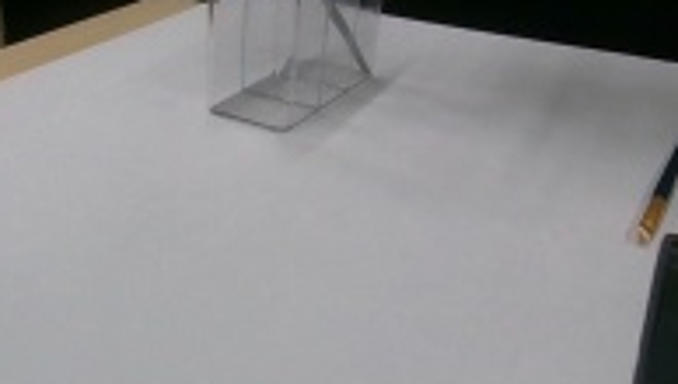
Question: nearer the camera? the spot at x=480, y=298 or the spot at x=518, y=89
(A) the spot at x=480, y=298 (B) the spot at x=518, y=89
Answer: (A)

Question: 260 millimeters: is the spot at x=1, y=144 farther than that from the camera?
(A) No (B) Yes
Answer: (B)

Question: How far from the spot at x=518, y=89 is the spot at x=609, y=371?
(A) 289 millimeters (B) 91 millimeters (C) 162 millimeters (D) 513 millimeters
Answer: (A)

